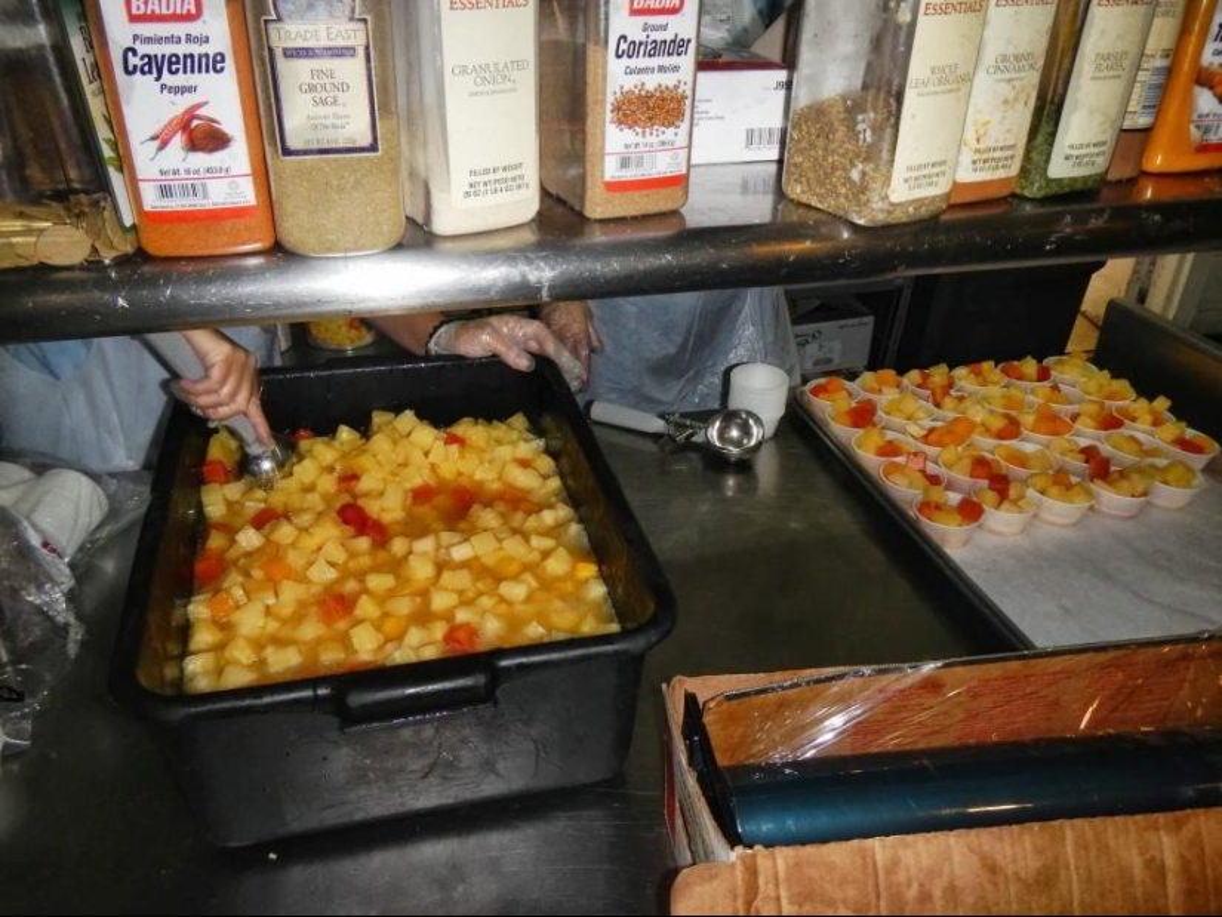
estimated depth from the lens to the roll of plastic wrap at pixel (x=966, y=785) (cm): 87
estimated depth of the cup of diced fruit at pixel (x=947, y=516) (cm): 124
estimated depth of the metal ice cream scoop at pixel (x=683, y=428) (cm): 135
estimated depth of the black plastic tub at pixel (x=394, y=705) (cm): 84
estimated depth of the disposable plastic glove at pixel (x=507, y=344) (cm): 128
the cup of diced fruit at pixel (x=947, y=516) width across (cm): 7
